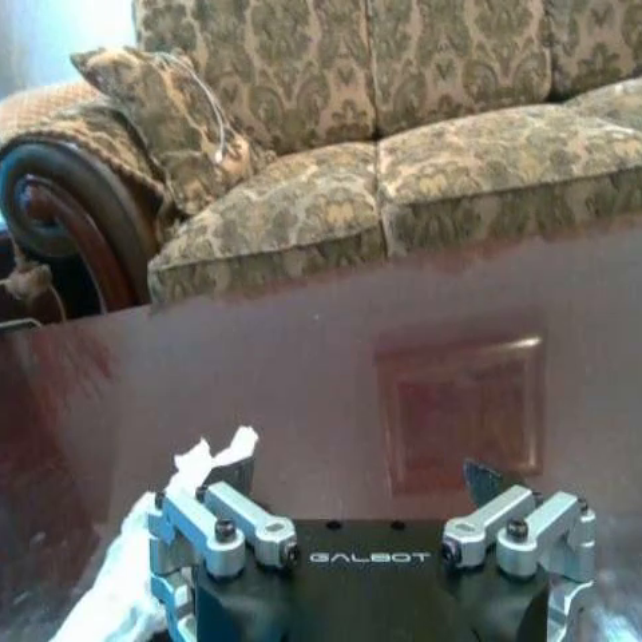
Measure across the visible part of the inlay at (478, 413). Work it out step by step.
Actual size ≈ 10.8 cm
Opposite edges: (384, 423), (541, 408)
Apparent size = √((541 - 384)² + (423 - 408)²) = 158 px
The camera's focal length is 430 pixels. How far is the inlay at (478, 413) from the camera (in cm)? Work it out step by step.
Depth = focal length × actual size / apparent size = 430 × 10.8 / 158 = 29.4 cm
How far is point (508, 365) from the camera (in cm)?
33.1
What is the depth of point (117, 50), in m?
1.03
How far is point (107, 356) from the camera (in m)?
0.48
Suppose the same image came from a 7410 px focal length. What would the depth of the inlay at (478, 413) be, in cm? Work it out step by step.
Depth = focal length × actual size / apparent size = 7410 × 10.8 / 158 = 506.5 cm
